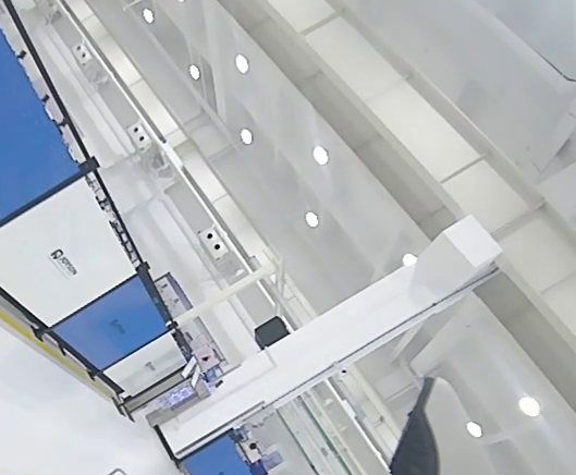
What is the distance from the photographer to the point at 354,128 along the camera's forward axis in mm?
6933

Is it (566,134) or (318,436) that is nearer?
(566,134)

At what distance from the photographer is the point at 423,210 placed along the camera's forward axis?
21.238 feet

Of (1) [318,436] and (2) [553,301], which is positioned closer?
(2) [553,301]

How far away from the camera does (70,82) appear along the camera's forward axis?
7639mm

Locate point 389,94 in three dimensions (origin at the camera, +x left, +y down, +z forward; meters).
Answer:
(-1.039, -1.491, 6.412)

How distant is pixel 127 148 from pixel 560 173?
5.251m

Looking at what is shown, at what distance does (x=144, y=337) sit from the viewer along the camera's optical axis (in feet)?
15.852

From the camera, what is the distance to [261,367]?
20.189 ft

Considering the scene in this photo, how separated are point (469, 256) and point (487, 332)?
4.735ft

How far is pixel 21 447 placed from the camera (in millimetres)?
2334

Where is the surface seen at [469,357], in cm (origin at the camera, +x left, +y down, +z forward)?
(-220.4, 148.2, 677.4)

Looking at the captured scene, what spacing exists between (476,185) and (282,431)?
4.012 meters

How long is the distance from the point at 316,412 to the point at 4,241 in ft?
18.600

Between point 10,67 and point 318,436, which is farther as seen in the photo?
point 318,436

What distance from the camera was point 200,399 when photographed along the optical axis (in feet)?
20.067

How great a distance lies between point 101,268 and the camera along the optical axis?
3809mm

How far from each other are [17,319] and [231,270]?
435.7 centimetres

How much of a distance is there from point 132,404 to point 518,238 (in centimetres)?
430.6

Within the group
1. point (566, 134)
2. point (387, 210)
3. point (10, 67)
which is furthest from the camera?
point (387, 210)

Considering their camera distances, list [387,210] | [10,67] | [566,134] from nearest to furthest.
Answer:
[10,67] → [566,134] → [387,210]

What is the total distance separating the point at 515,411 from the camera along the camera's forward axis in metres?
6.443

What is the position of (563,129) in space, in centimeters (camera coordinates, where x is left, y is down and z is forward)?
(-241.8, -92.1, 550.5)
